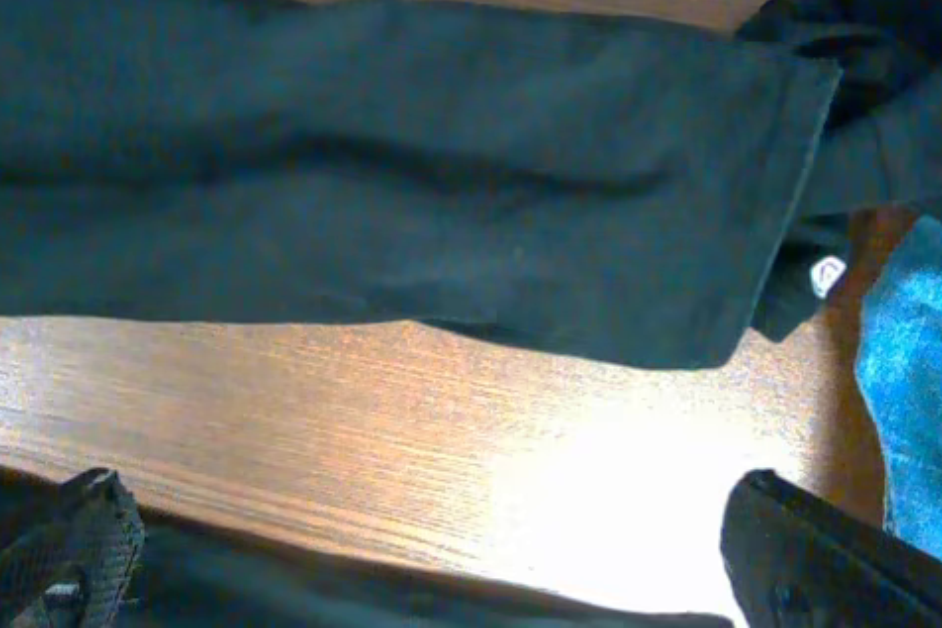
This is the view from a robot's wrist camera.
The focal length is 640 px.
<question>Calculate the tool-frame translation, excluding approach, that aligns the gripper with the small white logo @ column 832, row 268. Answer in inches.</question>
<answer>Go 6.5 in right and 1.5 in down.</answer>
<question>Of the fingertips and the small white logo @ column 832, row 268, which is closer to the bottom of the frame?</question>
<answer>The fingertips are nearer the bottom of the frame than the small white logo @ column 832, row 268.</answer>
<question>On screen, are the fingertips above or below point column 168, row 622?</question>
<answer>In the photo, the fingertips are above point column 168, row 622.</answer>
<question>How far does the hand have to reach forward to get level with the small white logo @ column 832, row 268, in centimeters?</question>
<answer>16.9 cm or so.</answer>
